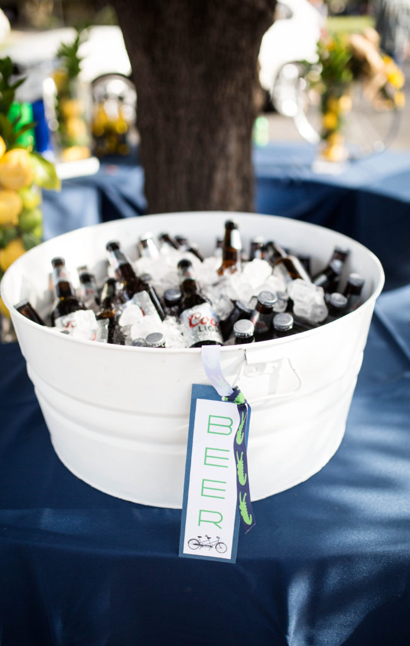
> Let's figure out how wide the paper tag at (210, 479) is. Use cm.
Roughly 6.0 centimeters
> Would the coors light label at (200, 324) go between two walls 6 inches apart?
Yep
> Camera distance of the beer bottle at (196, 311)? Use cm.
Roughly 88.1 centimeters
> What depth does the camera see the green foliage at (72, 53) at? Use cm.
Roughly 210.6 centimeters
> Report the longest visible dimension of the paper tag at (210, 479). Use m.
Roughly 0.209 meters
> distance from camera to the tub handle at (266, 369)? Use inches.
Roughly 27.5 inches
